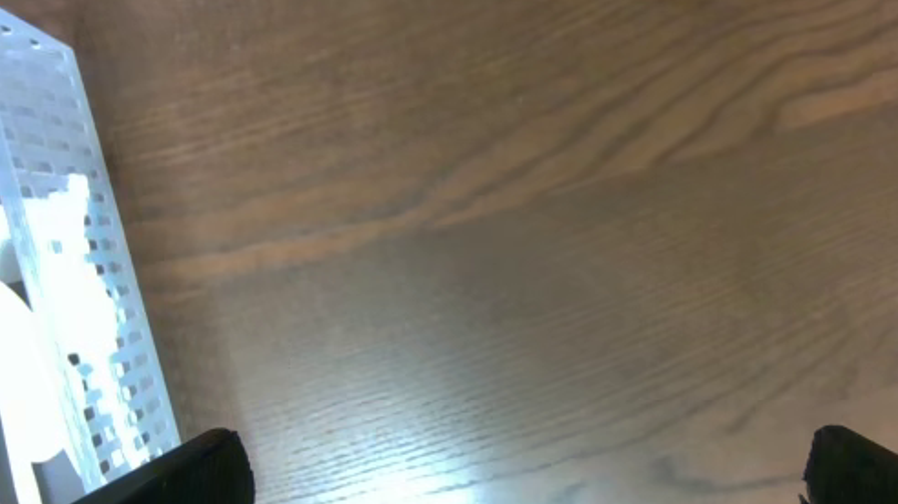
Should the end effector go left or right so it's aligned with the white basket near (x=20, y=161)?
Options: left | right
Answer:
left
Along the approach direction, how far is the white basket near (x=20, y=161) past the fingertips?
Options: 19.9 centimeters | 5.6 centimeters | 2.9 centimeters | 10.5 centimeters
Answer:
19.9 centimeters
